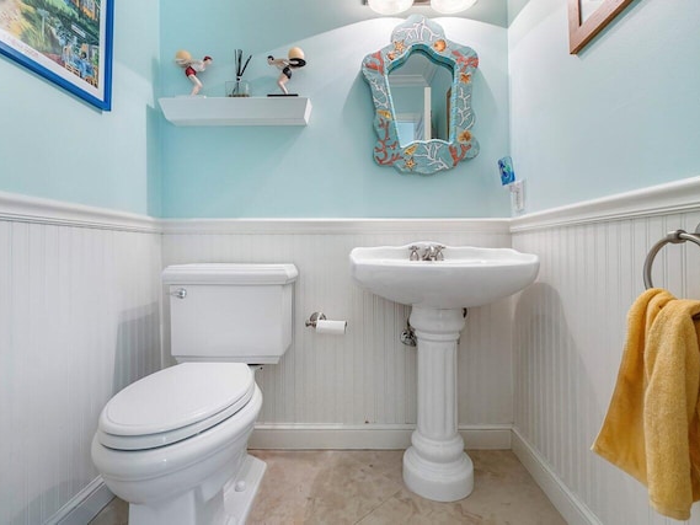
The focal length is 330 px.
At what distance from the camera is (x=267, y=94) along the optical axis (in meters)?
1.43

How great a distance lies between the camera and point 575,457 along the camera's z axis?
0.95 m

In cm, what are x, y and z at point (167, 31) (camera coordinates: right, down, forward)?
(-78, -99, 145)

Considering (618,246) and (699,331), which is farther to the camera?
(618,246)

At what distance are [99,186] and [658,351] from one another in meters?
1.54

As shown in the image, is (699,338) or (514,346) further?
(514,346)

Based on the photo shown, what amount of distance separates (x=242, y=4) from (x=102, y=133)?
82 cm

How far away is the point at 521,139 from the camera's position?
1.29 m

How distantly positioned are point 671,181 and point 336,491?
4.24 ft

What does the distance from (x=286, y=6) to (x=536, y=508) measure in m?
2.12

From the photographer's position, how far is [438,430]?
43.8 inches

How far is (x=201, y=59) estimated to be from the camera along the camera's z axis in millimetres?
1452

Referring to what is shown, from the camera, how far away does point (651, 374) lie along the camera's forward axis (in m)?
0.57

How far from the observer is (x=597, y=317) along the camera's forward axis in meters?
0.85

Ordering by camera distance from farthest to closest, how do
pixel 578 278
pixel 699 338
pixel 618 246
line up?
pixel 578 278
pixel 618 246
pixel 699 338

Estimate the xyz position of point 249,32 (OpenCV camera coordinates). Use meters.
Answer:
(-0.43, -0.98, 1.43)

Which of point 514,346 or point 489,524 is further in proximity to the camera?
point 514,346

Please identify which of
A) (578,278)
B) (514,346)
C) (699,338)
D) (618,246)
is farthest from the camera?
(514,346)

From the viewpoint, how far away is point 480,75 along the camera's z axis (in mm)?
1398

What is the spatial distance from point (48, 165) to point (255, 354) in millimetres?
820

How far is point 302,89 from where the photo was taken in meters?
1.43

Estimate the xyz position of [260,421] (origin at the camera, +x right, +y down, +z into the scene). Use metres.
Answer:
(-0.38, 0.67, 1.42)

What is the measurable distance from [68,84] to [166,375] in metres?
0.89
